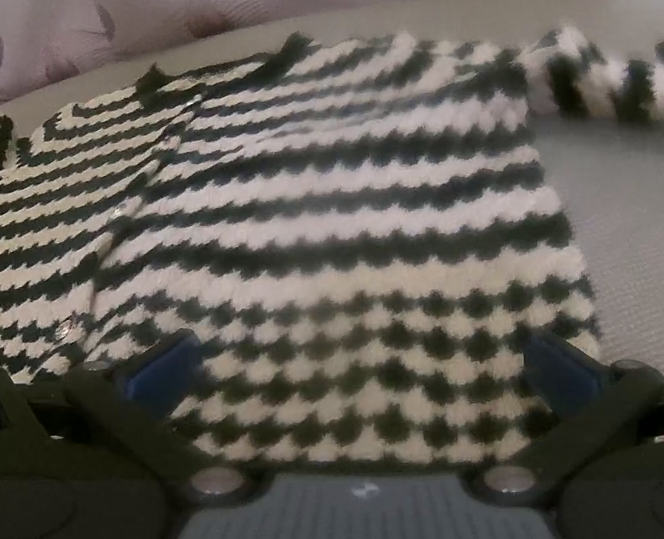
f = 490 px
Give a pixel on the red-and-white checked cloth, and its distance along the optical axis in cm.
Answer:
no red-and-white checked cloth in view
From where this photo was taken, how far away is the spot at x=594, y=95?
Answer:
24.3 centimeters
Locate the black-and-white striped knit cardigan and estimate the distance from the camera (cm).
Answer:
x=317, y=225, 23.9 centimeters
